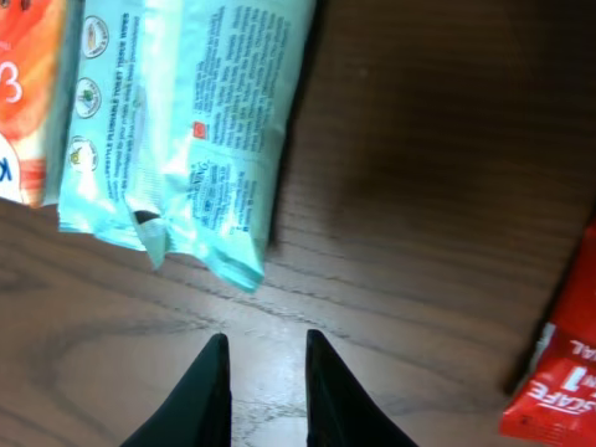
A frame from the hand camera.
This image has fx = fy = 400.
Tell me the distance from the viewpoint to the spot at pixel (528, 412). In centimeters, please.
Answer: 13.5 cm
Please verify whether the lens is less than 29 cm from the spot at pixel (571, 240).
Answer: Yes
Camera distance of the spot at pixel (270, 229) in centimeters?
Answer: 15.0 cm
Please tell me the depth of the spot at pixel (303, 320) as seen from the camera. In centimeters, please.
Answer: 15.4 cm
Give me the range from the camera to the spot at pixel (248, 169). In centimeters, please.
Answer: 12.6 cm
